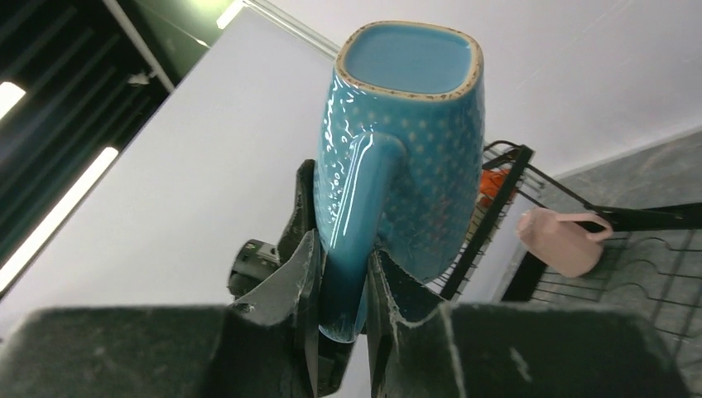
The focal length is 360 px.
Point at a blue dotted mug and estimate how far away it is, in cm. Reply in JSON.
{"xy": [403, 126], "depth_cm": 11.8}
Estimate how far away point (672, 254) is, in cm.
44.9
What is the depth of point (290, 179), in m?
0.89
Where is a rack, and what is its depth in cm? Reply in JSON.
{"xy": [644, 278], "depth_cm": 46.5}
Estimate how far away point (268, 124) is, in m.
0.90
